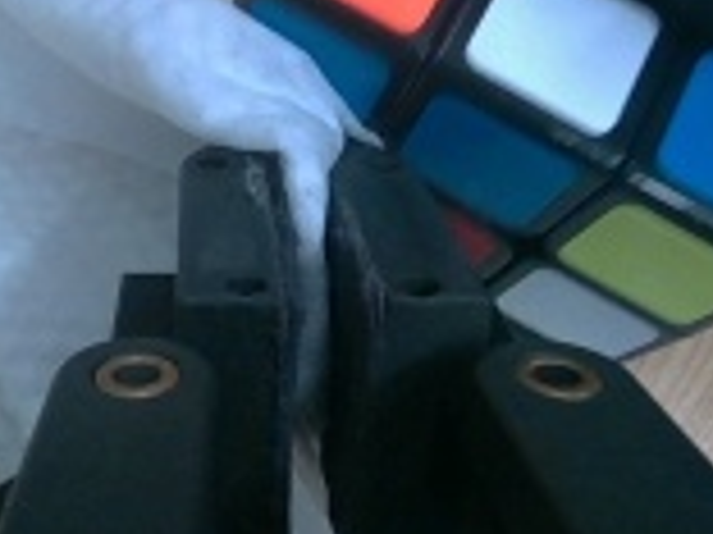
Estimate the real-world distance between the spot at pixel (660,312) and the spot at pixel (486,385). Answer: 4.4cm
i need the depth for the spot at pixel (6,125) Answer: 11.0cm
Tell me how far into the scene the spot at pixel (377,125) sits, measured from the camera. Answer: 9.5cm
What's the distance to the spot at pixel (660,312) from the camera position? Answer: 10.5cm
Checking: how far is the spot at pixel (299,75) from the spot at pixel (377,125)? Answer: 1.3cm
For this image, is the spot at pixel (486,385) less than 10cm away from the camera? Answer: yes
